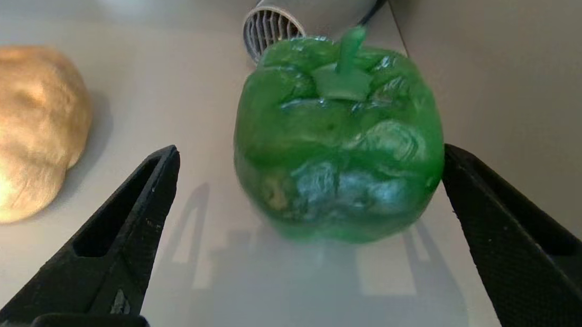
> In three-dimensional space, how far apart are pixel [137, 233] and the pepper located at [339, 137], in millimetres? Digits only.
58
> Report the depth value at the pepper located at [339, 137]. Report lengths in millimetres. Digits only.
93
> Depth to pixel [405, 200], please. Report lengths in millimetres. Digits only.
99
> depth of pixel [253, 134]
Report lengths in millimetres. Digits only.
100
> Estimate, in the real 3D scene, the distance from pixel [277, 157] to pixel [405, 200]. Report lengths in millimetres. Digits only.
39
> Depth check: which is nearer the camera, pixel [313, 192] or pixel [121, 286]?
pixel [121, 286]
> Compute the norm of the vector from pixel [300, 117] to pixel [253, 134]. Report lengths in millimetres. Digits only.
15
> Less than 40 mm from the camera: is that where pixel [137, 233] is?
Nope
